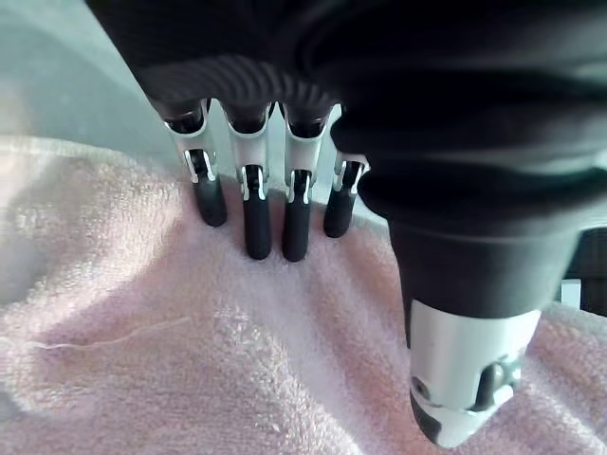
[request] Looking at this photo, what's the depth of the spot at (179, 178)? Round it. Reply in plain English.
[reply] The distance from the camera to the spot at (179, 178) is 14cm.
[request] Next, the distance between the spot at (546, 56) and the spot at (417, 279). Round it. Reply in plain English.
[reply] The estimated distance from the spot at (417, 279) to the spot at (546, 56) is 5cm.
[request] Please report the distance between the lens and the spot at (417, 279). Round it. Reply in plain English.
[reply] The z-distance from the camera to the spot at (417, 279) is 7cm.
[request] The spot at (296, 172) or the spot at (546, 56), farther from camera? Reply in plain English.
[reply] For the spot at (296, 172) versus the spot at (546, 56), the deeper object is the spot at (296, 172).
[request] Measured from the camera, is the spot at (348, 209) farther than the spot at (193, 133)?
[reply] Yes
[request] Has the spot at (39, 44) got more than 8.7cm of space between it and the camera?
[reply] Yes
